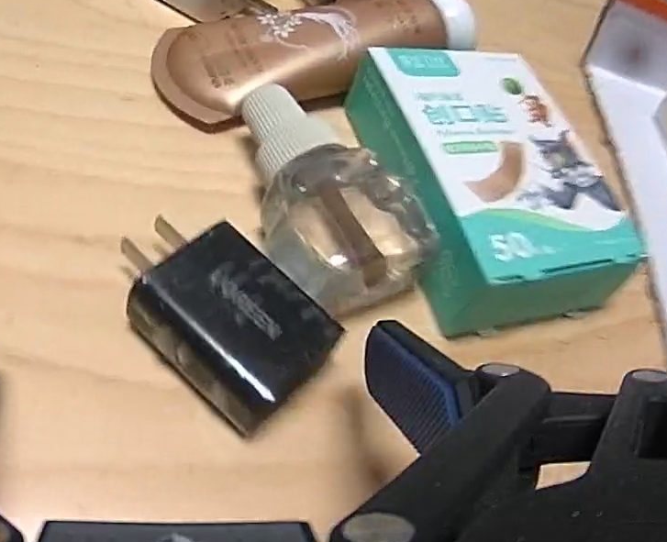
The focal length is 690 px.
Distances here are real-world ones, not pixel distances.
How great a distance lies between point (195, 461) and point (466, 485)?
0.319 feet

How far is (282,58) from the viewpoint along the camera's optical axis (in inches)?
9.17

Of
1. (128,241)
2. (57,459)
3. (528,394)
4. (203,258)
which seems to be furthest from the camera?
(128,241)

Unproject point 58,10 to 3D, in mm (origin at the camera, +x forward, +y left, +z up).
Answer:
(244, 108, 104)

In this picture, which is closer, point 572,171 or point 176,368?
point 176,368

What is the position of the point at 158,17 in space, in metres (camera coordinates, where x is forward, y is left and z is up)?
(0.256, 0.069, 0.102)

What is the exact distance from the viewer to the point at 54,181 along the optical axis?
0.640 ft

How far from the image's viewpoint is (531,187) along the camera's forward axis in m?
0.21

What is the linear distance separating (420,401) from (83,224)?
116 mm

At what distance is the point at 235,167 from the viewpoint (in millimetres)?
220

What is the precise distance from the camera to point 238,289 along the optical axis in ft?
0.55

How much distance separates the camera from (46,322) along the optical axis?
0.17 m

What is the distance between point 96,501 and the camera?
147 millimetres

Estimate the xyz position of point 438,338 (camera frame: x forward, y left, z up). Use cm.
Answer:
(20.4, -3.2, -2.1)

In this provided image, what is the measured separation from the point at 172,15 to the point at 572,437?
229 mm

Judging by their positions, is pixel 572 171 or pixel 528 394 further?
pixel 572 171

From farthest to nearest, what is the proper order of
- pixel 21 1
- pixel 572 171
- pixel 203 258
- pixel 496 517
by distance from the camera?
pixel 21 1 > pixel 572 171 > pixel 203 258 > pixel 496 517

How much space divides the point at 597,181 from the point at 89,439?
177 mm

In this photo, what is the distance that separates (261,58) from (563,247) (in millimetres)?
121

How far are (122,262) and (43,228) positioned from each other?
2.6cm

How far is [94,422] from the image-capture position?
0.516ft

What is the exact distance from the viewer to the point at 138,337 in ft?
0.57

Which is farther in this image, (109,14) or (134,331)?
(109,14)
